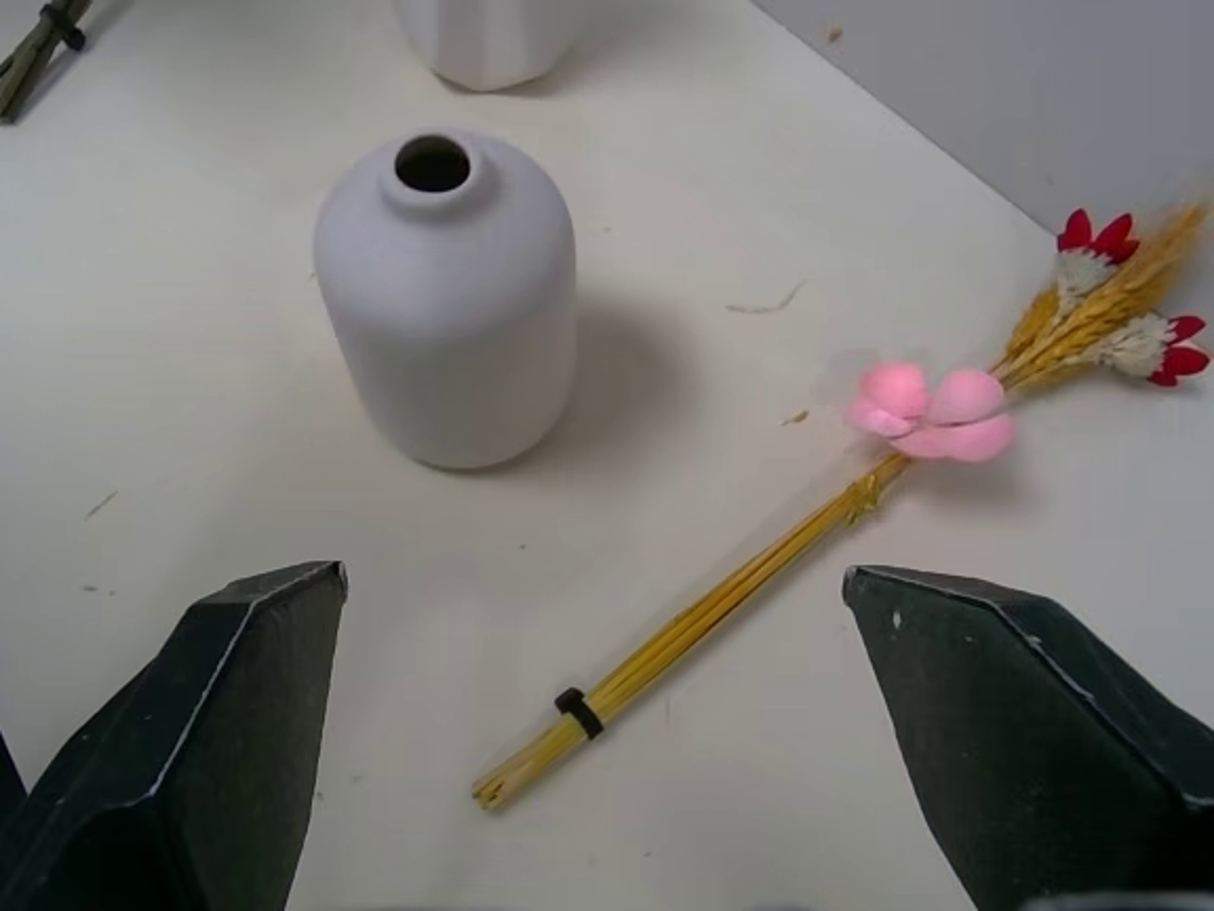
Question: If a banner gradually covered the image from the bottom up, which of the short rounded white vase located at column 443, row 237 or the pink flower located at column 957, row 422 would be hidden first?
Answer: the pink flower

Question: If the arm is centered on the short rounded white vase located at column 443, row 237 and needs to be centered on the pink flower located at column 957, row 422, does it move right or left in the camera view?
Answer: right

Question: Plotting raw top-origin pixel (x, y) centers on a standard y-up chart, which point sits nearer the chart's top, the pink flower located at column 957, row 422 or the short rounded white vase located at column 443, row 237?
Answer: the pink flower

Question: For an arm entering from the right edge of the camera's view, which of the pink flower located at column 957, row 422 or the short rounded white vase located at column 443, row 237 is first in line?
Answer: the pink flower

